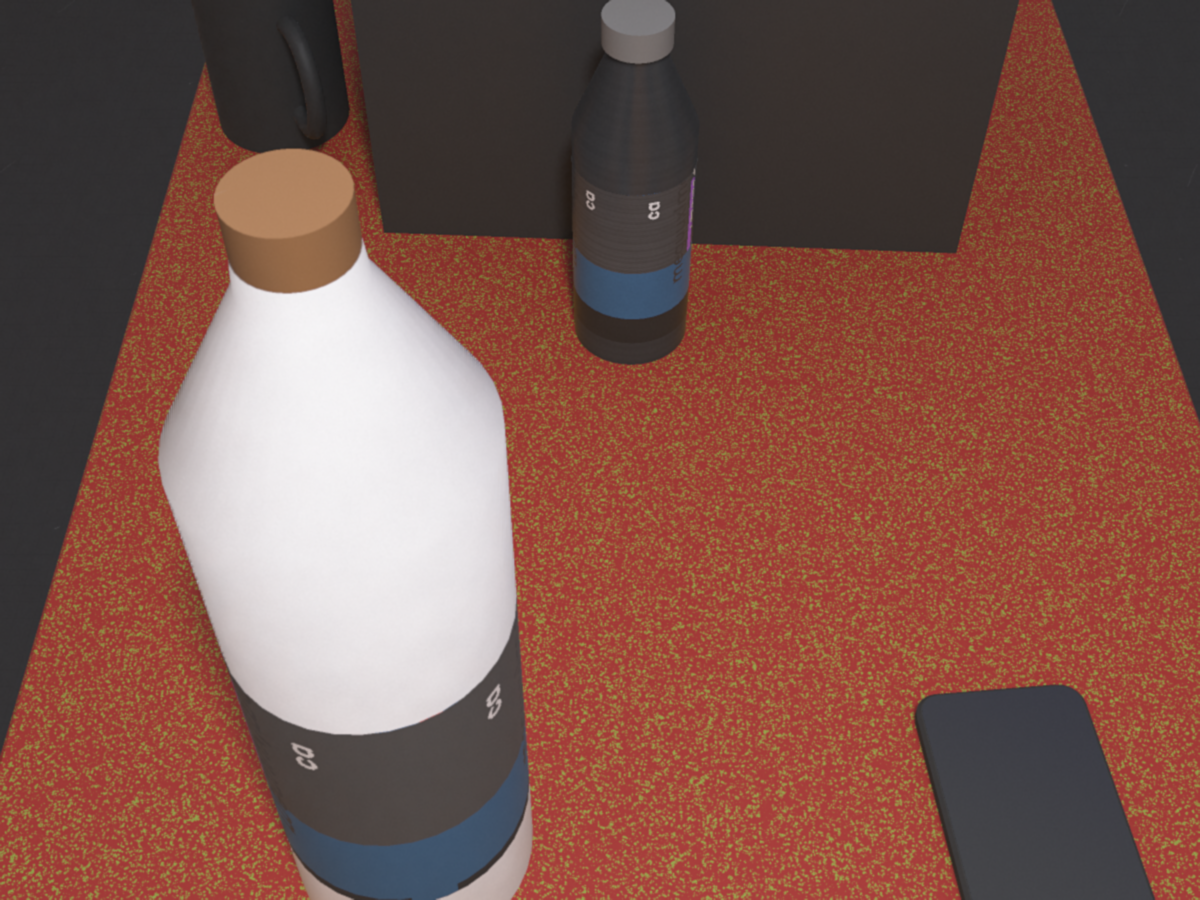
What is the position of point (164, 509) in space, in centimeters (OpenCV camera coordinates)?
(-19.4, 2.6, 65.8)

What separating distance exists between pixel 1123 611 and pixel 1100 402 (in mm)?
121

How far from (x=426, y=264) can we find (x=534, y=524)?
0.18 meters

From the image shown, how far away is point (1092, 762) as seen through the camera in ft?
1.86

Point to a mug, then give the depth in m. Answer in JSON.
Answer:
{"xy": [272, 70], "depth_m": 0.779}

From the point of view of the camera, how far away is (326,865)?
485 mm

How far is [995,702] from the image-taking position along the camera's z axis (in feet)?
1.92

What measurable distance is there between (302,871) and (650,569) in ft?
0.65

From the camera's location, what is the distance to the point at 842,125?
71.1 centimetres

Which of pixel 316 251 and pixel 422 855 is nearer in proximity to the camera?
pixel 316 251

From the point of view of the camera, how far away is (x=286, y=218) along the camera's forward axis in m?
0.31

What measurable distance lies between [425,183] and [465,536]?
41.7 centimetres

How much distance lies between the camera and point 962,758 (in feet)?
1.87

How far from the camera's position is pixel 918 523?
25.74 inches

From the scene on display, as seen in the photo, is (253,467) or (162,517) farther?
(162,517)

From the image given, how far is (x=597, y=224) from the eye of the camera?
2.150 feet

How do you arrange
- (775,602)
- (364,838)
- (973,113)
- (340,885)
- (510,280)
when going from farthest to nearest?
(510,280)
(973,113)
(775,602)
(340,885)
(364,838)

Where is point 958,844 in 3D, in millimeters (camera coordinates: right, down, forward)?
(133, 146, 546)
